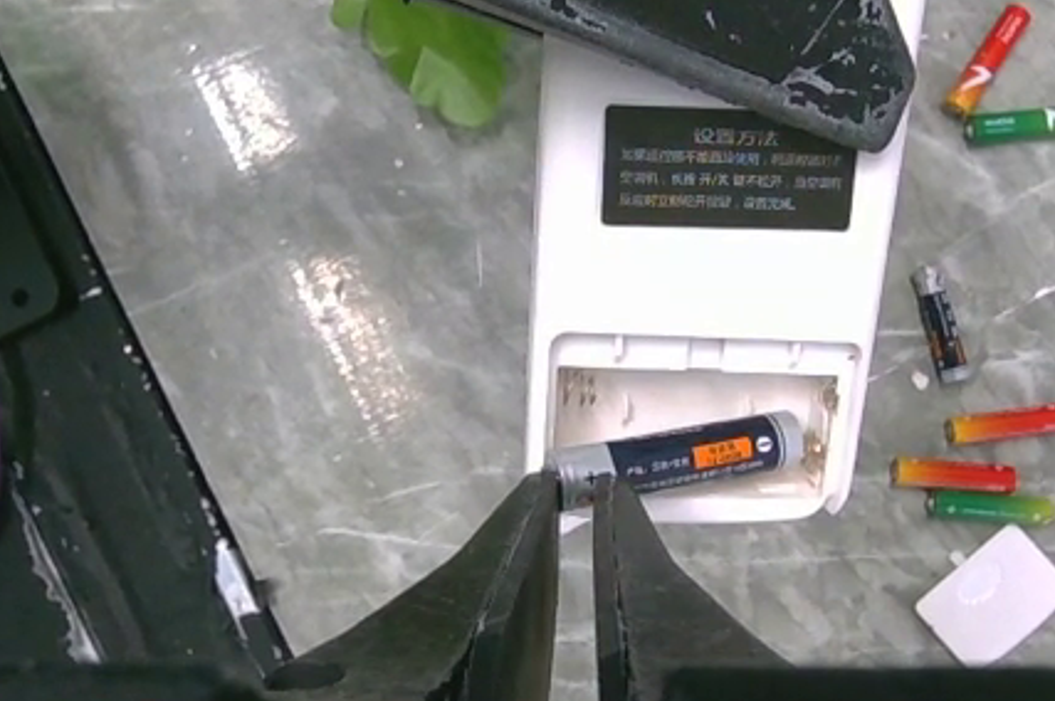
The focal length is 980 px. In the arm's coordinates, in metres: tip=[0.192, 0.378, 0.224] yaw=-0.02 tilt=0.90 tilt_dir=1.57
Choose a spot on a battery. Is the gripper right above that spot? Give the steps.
Battery: at (940, 322)
Going straight down, the gripper lands at: (575, 495)
Gap right in the picture ≈ 0.117 m
Gap up in the picture ≈ 0.044 m
Picture right, in the arm's axes = (cos(yaw), sin(yaw)) = (cos(-0.02), sin(-0.02)) = (1.000, -0.020)
Picture up, in the arm's axes = (-sin(yaw), cos(yaw)) = (0.020, 1.000)
Move = gap right * picture right + gap up * picture up = 0.117 * (1.000, -0.020) + 0.044 * (0.020, 1.000) = (0.118, 0.042) m
Target = tip + move = (0.192, 0.378) + (0.118, 0.042) = (0.310, 0.420) m
Length of the move = sqrt(0.118^2 + 0.042^2) = 0.125 m
Lined up (within 0.02 m)? 0.125 >= 0.02, so no
